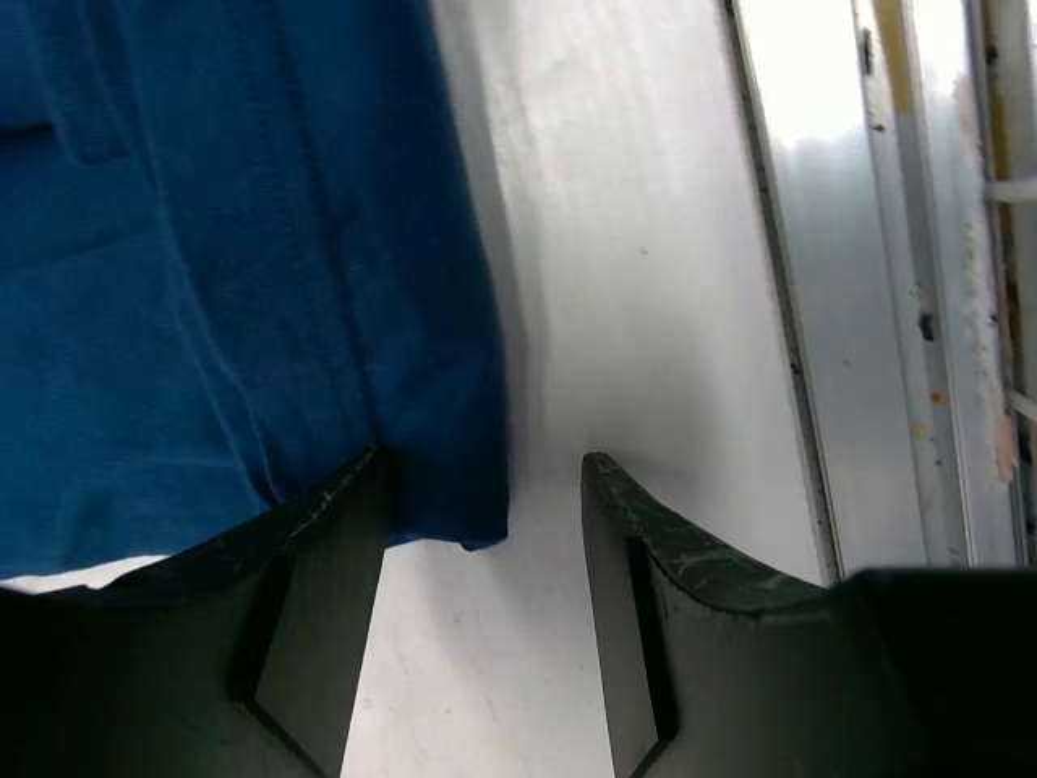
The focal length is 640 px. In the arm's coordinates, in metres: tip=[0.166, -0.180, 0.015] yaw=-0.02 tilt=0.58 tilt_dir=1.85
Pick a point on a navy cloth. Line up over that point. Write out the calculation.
Navy cloth: pixel (247, 299)
Where the gripper would land: (483, 466)
Gap right in the image ≈ -0.045 m
Gap up in the image ≈ 0.041 m
Image right, in the arm's axes = (cos(yaw), sin(yaw)) = (cos(-0.02), sin(-0.02)) = (1.000, -0.020)
Image up, in the arm's axes = (-sin(yaw), cos(yaw)) = (0.020, 1.000)
Move = gap right × image right + gap up × image up = -0.045 × (1.000, -0.020) + 0.041 × (0.020, 1.000) = (-0.044, 0.042) m
New position = tip + move = (0.166, -0.180) + (-0.044, 0.042) = (0.122, -0.138) m
Distance to move = √((-0.044)² + 0.042²) = 0.061 m
Lined up already (within 0.02 m)? 0.061 ≥ 0.02, so no
